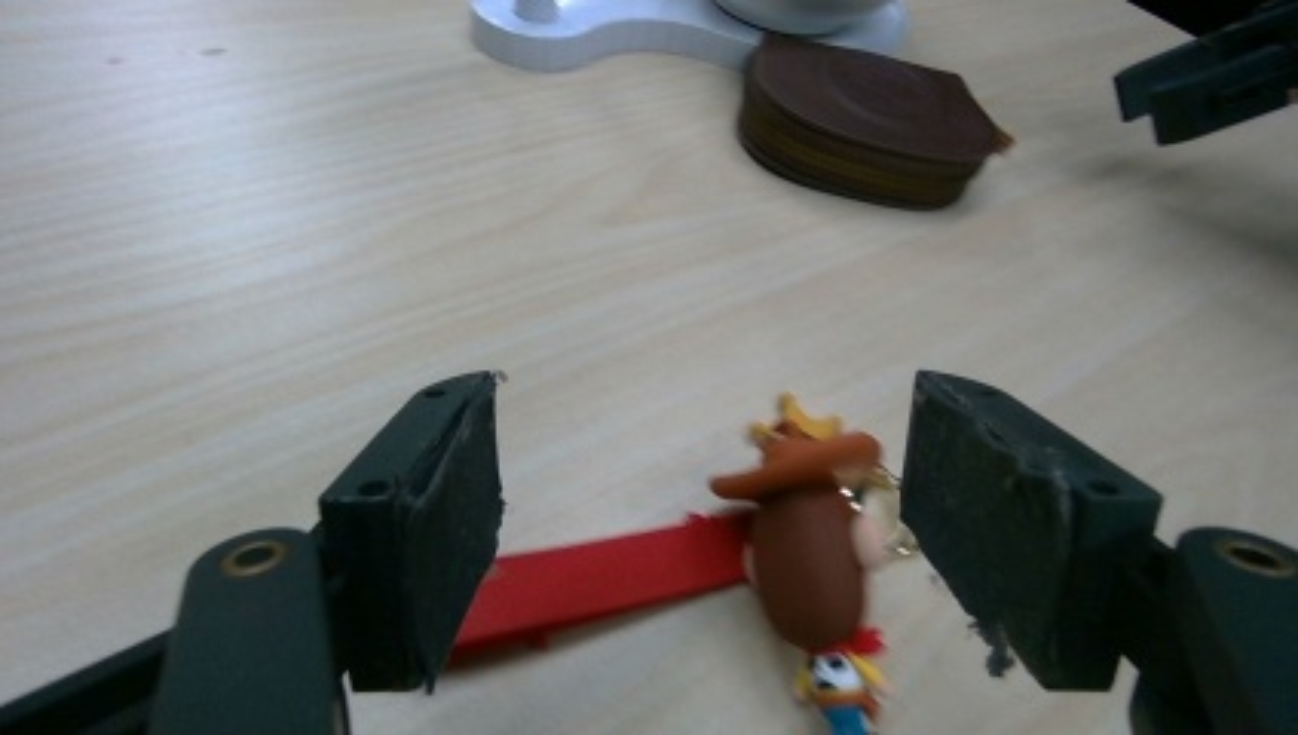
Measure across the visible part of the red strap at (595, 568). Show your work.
Real size ≈ 1.6 cm
Endpoints: (590, 543), (606, 615)
Size in pixels = √((606 − 590)² + (615 − 543)²) = 74 px
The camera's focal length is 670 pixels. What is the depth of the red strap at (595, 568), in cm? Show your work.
Depth = focal length × real size ÷ size in pixels = 670 × 1.6 ÷ 74 = 14.5 cm
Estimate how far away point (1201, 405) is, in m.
0.232
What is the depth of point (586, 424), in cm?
18.3
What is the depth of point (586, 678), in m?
0.142
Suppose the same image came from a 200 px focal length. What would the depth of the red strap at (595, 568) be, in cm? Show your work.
Depth = focal length × real size ÷ size in pixels = 200 × 1.6 ÷ 74 = 4.3 cm
